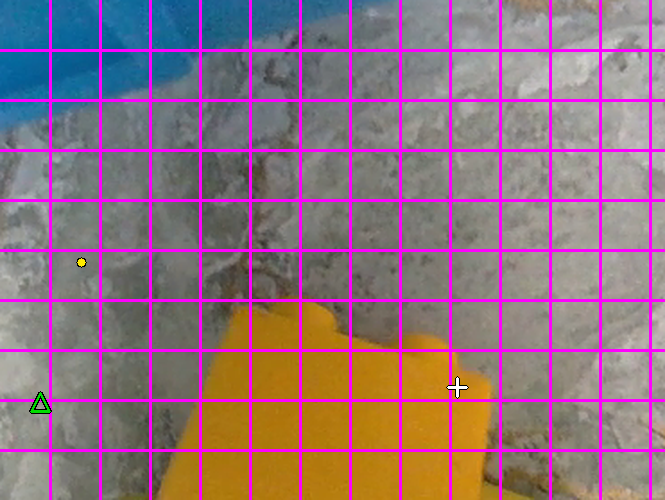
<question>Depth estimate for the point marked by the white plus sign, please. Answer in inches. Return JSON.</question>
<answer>{"estimate_in": 3.2}</answer>
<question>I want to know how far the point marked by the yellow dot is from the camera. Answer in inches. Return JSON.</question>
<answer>{"estimate_in": 3.8}</answer>
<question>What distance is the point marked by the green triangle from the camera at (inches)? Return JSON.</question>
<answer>{"estimate_in": 3.9}</answer>
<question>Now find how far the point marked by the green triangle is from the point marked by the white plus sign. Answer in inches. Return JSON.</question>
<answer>{"estimate_in": 2.3}</answer>
